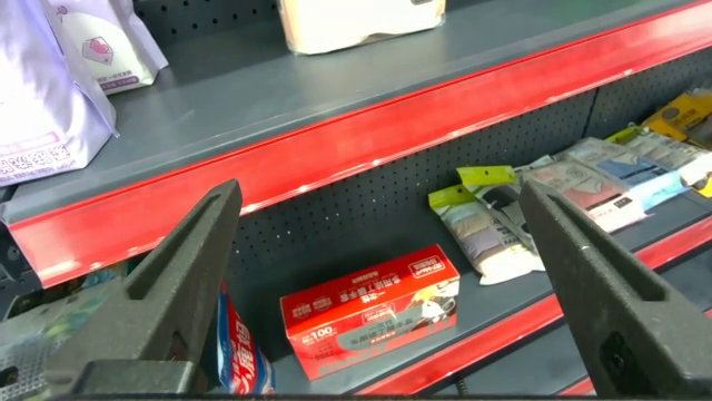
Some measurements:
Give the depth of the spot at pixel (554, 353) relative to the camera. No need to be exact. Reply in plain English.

From the viewpoint of this photo, the spot at pixel (554, 353) is 69 centimetres away.

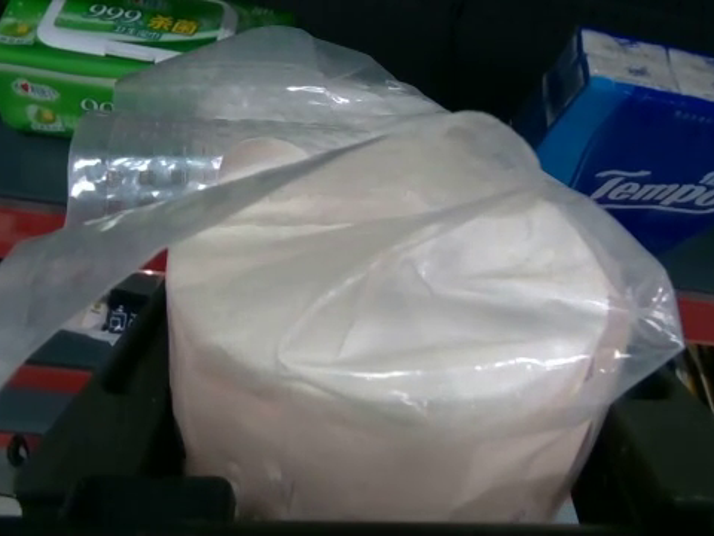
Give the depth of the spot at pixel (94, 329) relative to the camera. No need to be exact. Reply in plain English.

From the viewpoint of this photo, the spot at pixel (94, 329) is 67 centimetres away.

